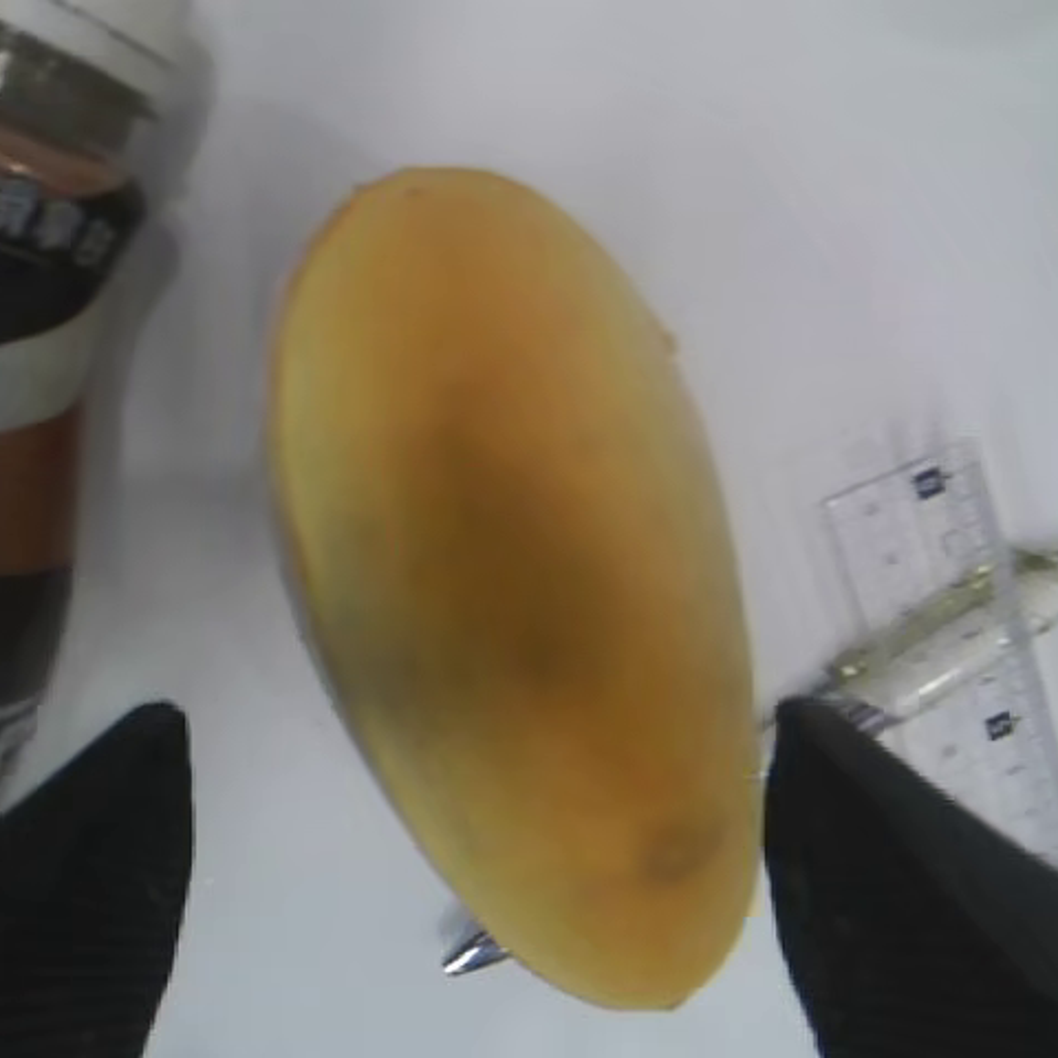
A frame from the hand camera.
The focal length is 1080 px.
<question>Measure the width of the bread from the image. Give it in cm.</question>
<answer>5.6 centimetres</answer>
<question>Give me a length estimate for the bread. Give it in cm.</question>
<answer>11.1 centimetres</answer>
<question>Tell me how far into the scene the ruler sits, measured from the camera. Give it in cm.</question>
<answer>19.4 centimetres</answer>
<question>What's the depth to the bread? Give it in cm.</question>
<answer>12.2 centimetres</answer>
